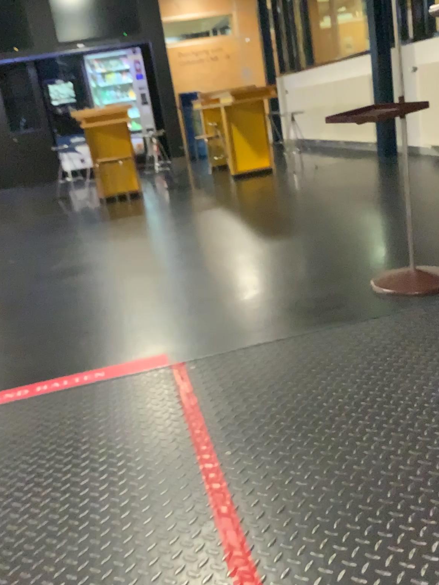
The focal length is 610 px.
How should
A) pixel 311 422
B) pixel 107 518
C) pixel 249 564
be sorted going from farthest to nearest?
pixel 311 422 > pixel 107 518 > pixel 249 564

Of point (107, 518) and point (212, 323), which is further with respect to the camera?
point (212, 323)

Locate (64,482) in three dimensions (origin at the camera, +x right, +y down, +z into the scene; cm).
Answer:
(-37, 45, 146)

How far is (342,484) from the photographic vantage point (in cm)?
128

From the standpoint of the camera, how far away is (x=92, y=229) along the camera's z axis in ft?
15.9

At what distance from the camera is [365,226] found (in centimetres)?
352

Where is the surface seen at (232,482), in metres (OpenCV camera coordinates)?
(0.03, 0.43, 1.36)

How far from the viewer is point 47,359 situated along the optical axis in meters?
2.27

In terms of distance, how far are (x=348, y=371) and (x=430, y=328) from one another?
380mm

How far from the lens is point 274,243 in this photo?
11.3 feet

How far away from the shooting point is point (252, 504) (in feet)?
4.16

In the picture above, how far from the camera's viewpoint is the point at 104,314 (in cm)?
269

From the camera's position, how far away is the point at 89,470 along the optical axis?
150cm

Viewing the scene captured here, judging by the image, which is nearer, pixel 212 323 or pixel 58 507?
pixel 58 507

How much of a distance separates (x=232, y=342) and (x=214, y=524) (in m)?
0.96

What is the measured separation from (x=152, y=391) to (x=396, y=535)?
0.94 m

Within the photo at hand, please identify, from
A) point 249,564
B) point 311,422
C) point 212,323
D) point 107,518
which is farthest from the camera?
point 212,323

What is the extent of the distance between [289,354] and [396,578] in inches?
39.6

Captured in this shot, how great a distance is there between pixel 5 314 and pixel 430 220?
2.26 m

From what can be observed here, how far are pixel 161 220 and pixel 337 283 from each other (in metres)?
2.38

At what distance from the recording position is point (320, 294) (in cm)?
249

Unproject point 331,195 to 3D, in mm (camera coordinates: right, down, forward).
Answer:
(867, -752, 4684)
